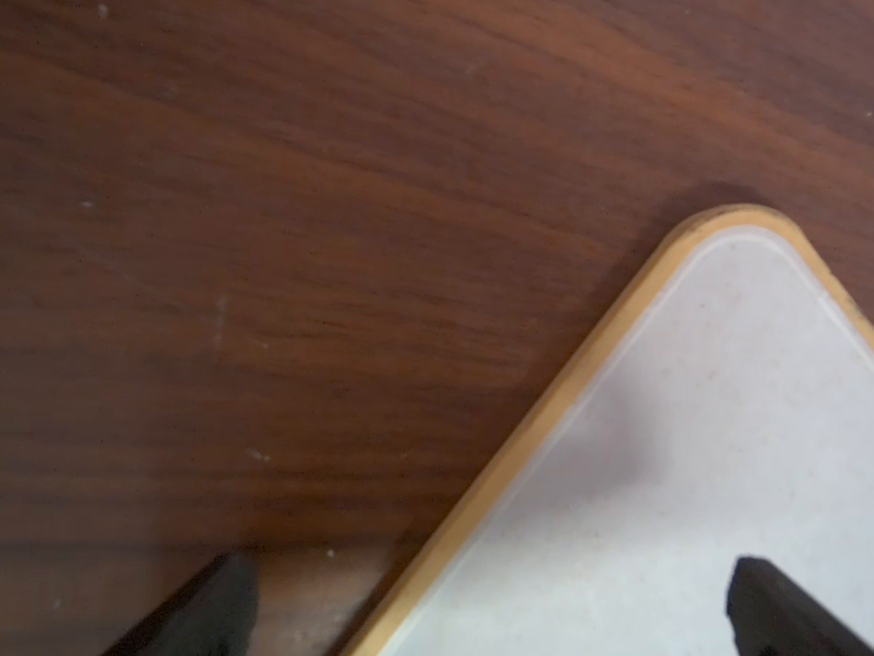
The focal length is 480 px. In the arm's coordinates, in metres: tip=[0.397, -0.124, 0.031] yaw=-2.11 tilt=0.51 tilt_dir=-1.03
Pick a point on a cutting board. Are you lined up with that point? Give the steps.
Cutting board: pixel (730, 428)
Spot straight below the gripper: (476, 522)
Gap right in the image ≈ 0.066 m
Gap up in the image ≈ 0.015 m
Image right, in the arm's axes = (cos(yaw), sin(yaw)) = (cos(-2.11), sin(-2.11)) = (-0.513, -0.858)
Image up, in the arm's axes = (-sin(yaw), cos(yaw)) = (0.858, -0.513)
Move = gap right × image right + gap up × image up = 0.066 × (-0.513, -0.858) + 0.015 × (0.858, -0.513) = (-0.021, -0.064) m
Goal = tip + move = (0.397, -0.124) + (-0.021, -0.064) = (0.376, -0.188) m
Length of the move = √((-0.021)² + (-0.064)²) = 0.067 m
Lined up (within 0.02 m)? 0.067 ≥ 0.02, so no
